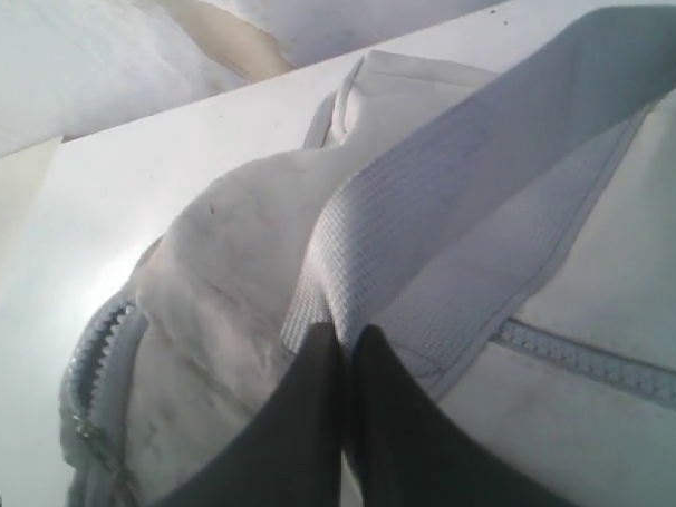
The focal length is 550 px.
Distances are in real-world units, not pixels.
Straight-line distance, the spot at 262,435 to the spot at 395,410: 2.0 cm.
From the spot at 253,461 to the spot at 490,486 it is 2.9 cm.
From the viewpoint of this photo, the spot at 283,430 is 7.9 cm away.
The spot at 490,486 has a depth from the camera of 6.4 cm.
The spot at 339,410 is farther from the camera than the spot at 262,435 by 2.3 cm.
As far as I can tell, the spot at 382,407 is 8.5 cm from the camera.
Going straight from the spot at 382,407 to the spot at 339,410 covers 1.9 cm.
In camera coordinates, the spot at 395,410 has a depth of 8.4 cm.
